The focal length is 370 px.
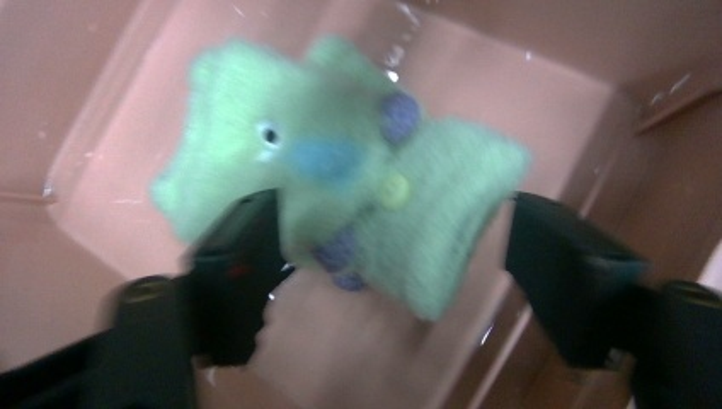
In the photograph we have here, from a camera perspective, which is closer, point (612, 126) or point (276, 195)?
point (276, 195)

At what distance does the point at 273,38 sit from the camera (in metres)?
0.18

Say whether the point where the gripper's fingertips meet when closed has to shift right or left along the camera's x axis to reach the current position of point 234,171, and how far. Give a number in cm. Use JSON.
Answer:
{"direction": "left", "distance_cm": 5.0}

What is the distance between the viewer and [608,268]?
0.06 meters

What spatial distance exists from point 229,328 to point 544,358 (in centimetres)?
11.9

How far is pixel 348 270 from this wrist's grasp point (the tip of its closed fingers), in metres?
0.02

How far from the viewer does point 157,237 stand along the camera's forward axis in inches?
6.96

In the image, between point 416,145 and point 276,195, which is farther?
point 416,145

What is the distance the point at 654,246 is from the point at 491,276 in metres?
0.05

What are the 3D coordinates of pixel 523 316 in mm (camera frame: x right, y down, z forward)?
(61, 42, 139)

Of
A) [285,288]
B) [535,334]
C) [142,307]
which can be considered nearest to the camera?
[142,307]

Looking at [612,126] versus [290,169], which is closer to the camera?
[290,169]

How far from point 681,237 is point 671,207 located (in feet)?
0.05

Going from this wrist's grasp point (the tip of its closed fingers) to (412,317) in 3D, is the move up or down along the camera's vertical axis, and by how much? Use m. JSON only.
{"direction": "down", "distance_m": 0.038}

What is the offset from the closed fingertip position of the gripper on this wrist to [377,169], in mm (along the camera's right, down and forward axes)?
(-5, -19, 3)

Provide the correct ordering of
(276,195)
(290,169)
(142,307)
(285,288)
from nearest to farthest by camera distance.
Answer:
(142,307) < (276,195) < (290,169) < (285,288)

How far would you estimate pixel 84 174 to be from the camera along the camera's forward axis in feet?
0.62

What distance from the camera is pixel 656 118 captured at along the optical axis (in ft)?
0.43

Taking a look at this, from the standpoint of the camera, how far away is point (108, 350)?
2.00 inches

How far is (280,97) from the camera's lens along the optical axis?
11.9 cm

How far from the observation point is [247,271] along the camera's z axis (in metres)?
0.07

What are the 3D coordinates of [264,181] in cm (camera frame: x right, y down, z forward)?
(-3.0, -0.7, 11.5)

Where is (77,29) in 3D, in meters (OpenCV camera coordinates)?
(-0.135, -0.084, 0.175)

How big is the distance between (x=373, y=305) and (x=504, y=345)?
5.2cm

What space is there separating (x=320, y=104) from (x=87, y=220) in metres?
0.15

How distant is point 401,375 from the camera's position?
146mm

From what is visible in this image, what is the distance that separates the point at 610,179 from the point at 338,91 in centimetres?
10.8
